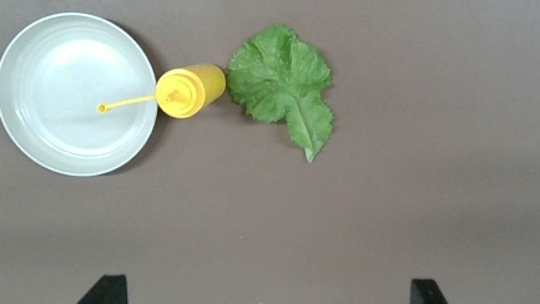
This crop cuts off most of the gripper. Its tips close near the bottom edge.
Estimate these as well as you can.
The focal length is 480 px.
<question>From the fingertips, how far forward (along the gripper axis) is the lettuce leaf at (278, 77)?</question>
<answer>Still 432 millimetres.</answer>
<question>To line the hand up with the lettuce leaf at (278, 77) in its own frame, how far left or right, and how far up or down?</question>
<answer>Shift 17 millimetres to the left and 54 millimetres up.</answer>
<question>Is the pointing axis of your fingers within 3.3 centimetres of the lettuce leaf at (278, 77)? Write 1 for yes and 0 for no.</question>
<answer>0</answer>
